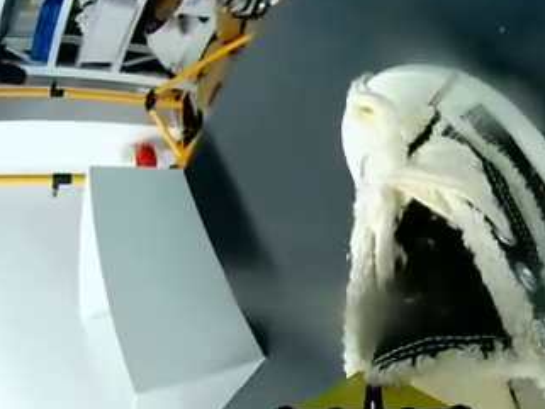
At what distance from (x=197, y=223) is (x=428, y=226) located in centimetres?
34.9

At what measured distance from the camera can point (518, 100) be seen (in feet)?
0.514

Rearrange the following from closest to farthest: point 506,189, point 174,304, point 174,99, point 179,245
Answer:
point 506,189, point 174,304, point 179,245, point 174,99

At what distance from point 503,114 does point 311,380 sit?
10.25 inches

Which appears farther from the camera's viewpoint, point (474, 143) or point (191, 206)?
point (191, 206)

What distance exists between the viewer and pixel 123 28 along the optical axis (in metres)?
1.732

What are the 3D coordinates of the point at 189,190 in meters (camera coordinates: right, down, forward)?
(-0.115, -0.020, 0.485)

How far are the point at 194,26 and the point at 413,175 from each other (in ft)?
7.665

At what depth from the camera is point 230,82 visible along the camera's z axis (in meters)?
0.411

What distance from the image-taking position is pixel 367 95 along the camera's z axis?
0.147m

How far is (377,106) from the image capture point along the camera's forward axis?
14.4 cm

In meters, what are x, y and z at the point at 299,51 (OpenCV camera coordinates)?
(0.018, -0.140, 0.310)

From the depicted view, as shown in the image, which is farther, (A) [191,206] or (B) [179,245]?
(A) [191,206]

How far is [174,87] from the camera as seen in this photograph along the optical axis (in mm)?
2065

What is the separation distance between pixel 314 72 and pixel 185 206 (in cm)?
24.8

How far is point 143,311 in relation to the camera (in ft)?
1.058

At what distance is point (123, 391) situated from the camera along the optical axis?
531 mm

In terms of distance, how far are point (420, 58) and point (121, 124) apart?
211.3 cm

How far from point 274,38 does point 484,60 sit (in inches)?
8.99

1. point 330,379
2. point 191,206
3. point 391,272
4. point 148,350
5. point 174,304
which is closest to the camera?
point 391,272

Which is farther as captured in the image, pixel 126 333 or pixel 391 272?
pixel 126 333

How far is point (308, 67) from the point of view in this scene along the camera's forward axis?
300 mm

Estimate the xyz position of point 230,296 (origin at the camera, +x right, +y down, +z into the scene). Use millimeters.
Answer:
(-49, 98, 384)
